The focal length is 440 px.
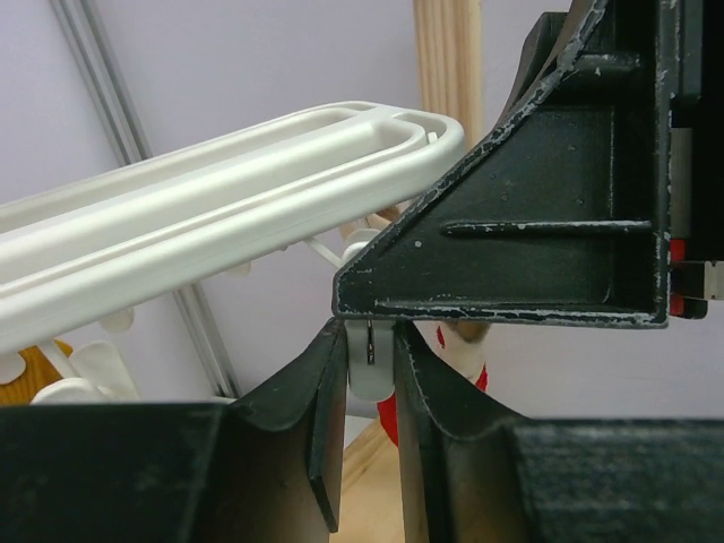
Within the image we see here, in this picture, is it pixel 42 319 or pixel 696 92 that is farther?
pixel 42 319

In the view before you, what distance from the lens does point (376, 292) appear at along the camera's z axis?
4.39 inches

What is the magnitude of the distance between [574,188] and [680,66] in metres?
0.032

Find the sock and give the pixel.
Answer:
(481, 382)

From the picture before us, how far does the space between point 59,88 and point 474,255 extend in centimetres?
57.9

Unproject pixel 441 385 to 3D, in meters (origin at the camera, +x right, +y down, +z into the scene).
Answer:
(0.015, 0.023, 0.088)

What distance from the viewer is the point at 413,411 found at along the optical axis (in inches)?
2.92

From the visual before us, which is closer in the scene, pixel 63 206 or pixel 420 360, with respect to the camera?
pixel 420 360

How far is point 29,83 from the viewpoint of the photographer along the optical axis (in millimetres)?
470

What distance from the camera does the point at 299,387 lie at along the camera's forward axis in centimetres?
8.8

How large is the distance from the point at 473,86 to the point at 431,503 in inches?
12.31

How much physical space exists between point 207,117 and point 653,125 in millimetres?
517

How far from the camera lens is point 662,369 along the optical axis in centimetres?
50.8

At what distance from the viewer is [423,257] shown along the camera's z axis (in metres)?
0.110

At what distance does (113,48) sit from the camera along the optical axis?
1.677 ft

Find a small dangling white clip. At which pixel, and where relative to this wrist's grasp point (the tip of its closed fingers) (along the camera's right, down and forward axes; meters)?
(370, 364), offset (0.000, 0.008, -0.018)

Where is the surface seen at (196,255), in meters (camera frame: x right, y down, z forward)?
(-0.048, -0.005, 0.124)

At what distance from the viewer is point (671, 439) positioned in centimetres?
3.2
